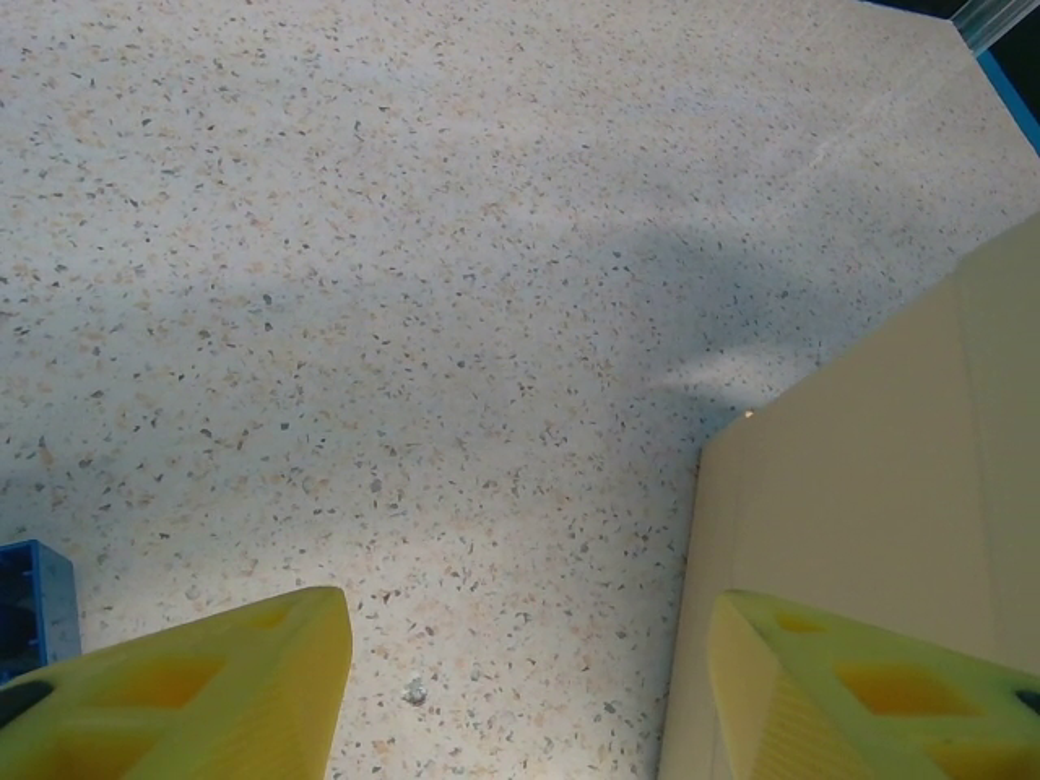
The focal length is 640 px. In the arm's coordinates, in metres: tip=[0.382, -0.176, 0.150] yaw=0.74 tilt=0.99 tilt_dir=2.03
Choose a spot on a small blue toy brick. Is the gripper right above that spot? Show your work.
Small blue toy brick: pixel (38, 584)
Spot straight below the gripper: (366, 665)
Offset right in the picture ≈ -0.088 m
Offset up in the picture ≈ 0.013 m
Picture right, in the arm's axes = (cos(yaw), sin(yaw)) = (cos(0.74), sin(0.74)) = (0.738, 0.674)
Picture up, in the arm's axes = (-sin(yaw), cos(yaw)) = (-0.674, 0.738)
Move = offset right × picture right + offset up × picture up = -0.088 × (0.738, 0.674) + 0.013 × (-0.674, 0.738) = (-0.074, -0.050) m
Target = tip + move = (0.382, -0.176) + (-0.074, -0.050) = (0.308, -0.226) m
Length of the move = √((-0.074)² + (-0.050)²) = 0.089 m
Lined up (within 0.02 m)? 0.089 ≥ 0.02, so no
